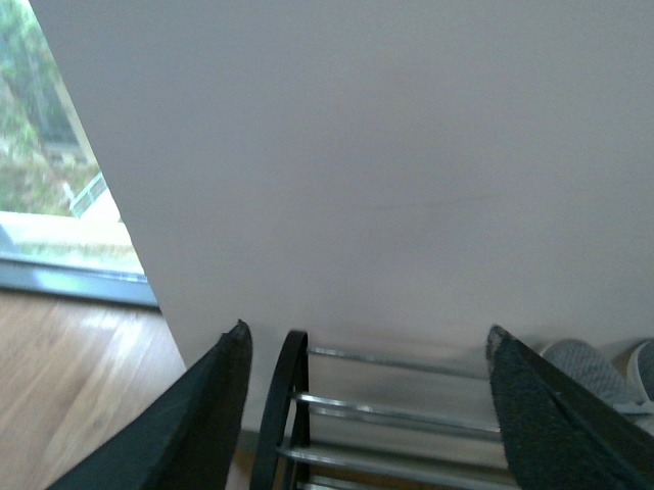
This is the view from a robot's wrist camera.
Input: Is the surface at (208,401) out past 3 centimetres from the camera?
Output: Yes.
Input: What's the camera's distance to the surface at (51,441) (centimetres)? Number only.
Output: 91.7
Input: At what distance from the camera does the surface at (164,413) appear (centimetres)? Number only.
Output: 6.9
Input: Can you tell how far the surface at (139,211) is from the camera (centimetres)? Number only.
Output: 42.7
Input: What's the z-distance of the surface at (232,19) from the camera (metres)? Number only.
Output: 0.290
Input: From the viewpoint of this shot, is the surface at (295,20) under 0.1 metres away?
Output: No.
